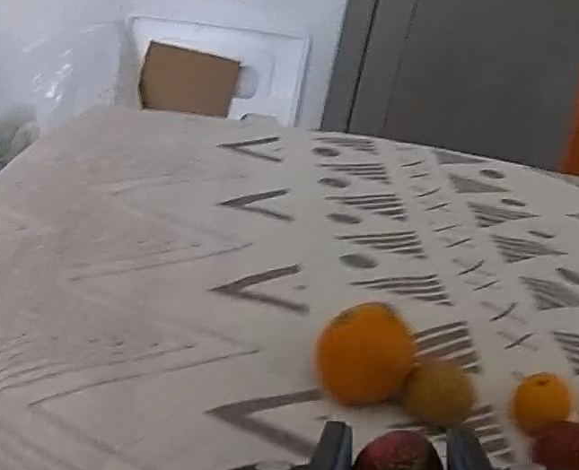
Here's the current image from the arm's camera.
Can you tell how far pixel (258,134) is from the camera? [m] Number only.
0.474
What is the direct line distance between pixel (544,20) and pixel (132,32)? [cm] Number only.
104.9
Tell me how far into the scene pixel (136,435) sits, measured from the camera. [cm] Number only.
21.6
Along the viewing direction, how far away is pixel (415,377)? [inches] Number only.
9.5
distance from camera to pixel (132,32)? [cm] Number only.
160.3
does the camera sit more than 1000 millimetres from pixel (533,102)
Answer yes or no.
Yes
